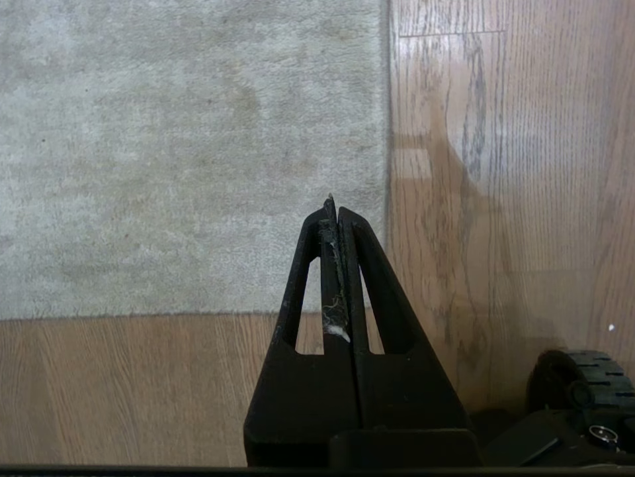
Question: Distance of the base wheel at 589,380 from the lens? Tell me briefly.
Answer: Its depth is about 48 centimetres.

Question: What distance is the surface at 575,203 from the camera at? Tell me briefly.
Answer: Roughly 56 centimetres.

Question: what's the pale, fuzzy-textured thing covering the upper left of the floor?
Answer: It's a light-coloured rug.

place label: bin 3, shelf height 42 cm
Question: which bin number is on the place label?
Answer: The place label says bin 3.

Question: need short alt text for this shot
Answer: A black gripper points down over the corner of a pale rug on a wood floor.

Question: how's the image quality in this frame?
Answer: Slightly soft, but clear enough

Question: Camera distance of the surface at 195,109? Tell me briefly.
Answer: Looks like 52 centimetres.

